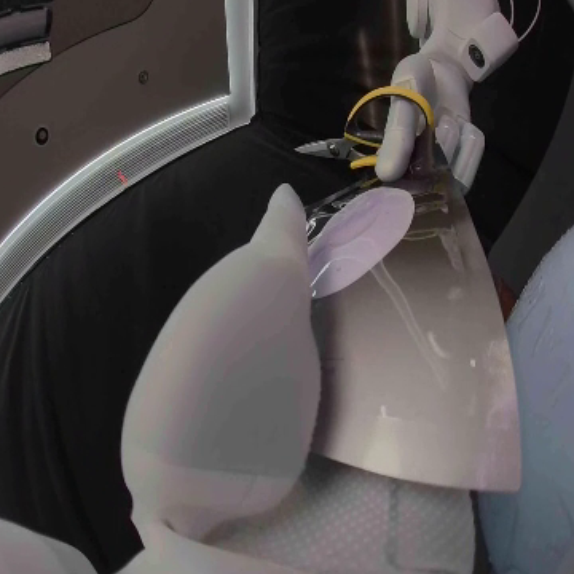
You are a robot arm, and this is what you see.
whats closer to the camera the spot at column 125, row 287 or the spot at column 209, row 47
The spot at column 125, row 287.
Is the spot at column 117, row 255 more distant from the camera than 18 inches?
Yep.
For the spot at column 208, row 133 and the spot at column 329, row 182, which is farther from the camera?
The spot at column 208, row 133.
Where along the depth axis is the spot at column 185, row 112, counting from the camera? A rough figure will do.
Approx. 44 inches.
Report the depth value at the spot at column 322, row 107. A rough figure will do.
Approx. 44 inches.
For the log: distance between the spot at column 322, row 107 and the spot at column 209, row 47? A rough figure will do.
Approx. 31 inches.
